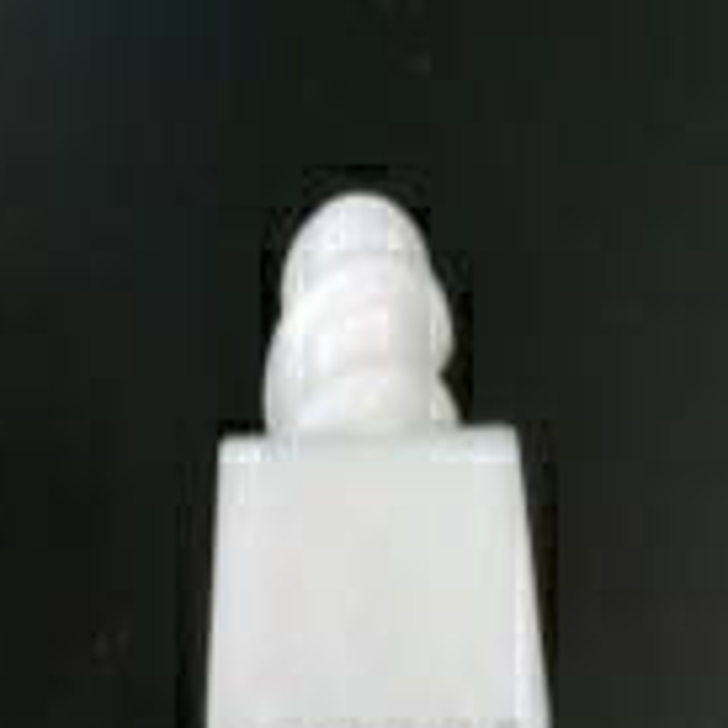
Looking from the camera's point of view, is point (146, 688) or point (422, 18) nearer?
point (146, 688)

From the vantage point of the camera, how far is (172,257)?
135mm

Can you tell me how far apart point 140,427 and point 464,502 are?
0.064 metres

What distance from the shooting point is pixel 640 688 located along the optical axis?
0.108 meters

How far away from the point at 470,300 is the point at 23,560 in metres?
0.069

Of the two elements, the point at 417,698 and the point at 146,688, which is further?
the point at 146,688

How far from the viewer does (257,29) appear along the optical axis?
15.7cm

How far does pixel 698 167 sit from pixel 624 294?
0.022 m

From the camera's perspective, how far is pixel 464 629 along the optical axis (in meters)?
0.069

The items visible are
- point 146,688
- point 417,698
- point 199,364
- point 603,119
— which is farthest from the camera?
point 603,119

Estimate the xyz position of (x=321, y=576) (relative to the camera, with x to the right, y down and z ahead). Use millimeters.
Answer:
(-4, 10, 70)

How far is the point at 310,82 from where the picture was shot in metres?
0.152

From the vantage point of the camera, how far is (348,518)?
7.2cm

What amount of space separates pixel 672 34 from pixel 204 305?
0.292ft

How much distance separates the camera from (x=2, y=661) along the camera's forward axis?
107mm

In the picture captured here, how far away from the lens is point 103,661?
4.23 inches

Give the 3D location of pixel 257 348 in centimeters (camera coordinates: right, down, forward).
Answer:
(-1.6, -0.1, 12.8)

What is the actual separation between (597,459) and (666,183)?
0.119 ft

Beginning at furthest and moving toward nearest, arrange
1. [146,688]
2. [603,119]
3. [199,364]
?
[603,119]
[199,364]
[146,688]

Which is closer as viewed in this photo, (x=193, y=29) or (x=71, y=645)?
(x=71, y=645)

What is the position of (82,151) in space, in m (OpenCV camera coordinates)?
(-0.049, -0.021, 0.144)

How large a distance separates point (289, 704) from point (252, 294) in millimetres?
70

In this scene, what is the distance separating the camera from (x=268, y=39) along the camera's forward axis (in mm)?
156
